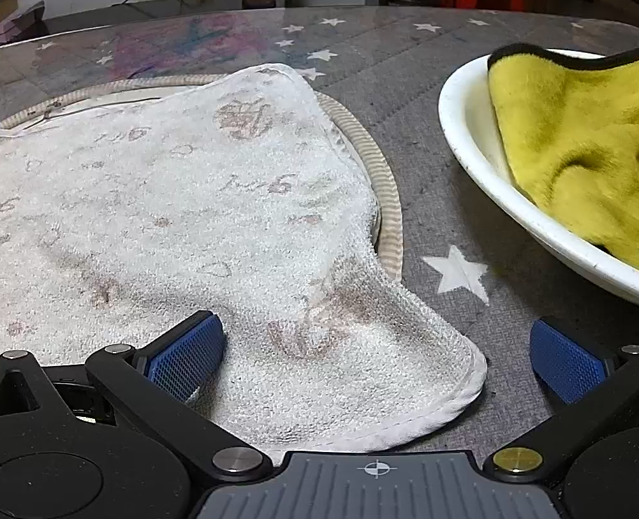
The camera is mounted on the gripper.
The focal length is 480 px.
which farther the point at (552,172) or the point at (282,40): The point at (282,40)
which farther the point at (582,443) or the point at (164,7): The point at (164,7)
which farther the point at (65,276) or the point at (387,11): The point at (387,11)
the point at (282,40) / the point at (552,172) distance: 27cm
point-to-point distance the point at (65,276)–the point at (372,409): 14cm
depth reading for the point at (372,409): 13cm
